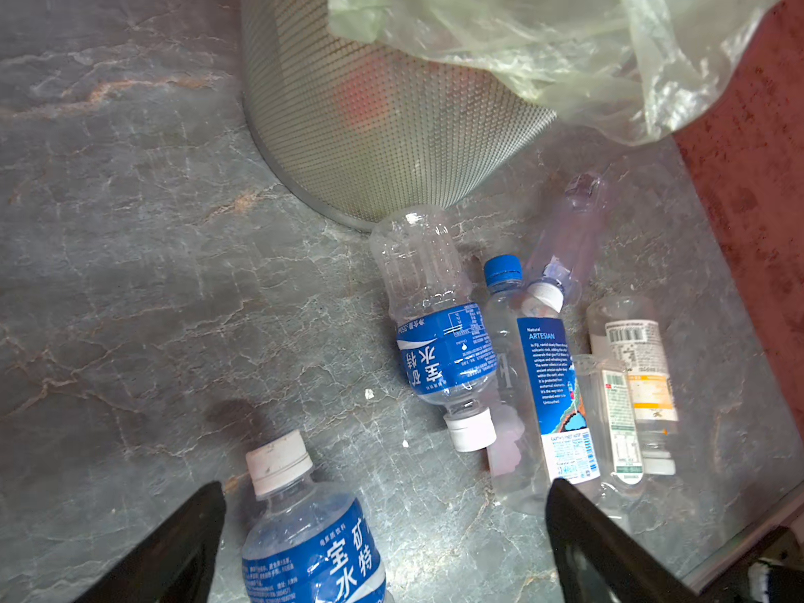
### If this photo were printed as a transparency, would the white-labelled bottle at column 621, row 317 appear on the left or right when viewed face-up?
right

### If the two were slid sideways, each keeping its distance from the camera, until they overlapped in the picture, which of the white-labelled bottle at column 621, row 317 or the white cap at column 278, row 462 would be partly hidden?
the white-labelled bottle

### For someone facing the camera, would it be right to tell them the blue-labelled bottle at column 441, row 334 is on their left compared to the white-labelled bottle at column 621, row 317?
no

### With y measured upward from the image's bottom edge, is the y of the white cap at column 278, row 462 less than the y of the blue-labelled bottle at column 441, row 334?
yes

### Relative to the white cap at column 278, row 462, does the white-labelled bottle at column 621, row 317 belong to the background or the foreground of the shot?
the background

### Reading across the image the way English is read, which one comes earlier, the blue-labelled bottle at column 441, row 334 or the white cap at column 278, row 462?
the white cap

